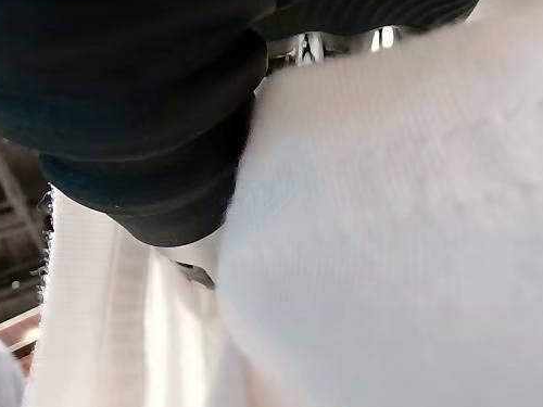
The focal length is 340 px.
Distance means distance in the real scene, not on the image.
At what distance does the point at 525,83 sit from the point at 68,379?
126mm

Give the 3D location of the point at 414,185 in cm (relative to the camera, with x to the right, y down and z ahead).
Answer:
(2.7, -0.3, 6.3)

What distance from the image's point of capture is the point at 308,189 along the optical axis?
70 millimetres

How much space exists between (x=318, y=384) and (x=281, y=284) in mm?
22

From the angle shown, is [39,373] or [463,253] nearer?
[463,253]

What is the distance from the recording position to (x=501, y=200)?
2.34 inches

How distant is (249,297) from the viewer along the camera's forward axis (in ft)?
0.253

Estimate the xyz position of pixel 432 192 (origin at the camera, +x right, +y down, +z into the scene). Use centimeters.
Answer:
(3.0, -0.2, 6.3)

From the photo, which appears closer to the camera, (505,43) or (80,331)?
(505,43)

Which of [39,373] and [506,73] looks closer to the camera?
[506,73]

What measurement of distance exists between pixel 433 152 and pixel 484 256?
21 millimetres

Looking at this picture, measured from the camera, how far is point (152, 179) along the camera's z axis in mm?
63

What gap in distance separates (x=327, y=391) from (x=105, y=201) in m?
0.058

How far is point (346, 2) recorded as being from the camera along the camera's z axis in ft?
0.223

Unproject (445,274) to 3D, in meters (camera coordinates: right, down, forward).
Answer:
(0.032, 0.013, 0.060)

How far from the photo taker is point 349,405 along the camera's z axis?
66mm

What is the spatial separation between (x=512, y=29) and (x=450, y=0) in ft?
0.044

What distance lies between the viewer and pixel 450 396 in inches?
2.29

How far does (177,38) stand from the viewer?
1.92 inches

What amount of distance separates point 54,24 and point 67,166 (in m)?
0.028

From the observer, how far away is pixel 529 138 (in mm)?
60
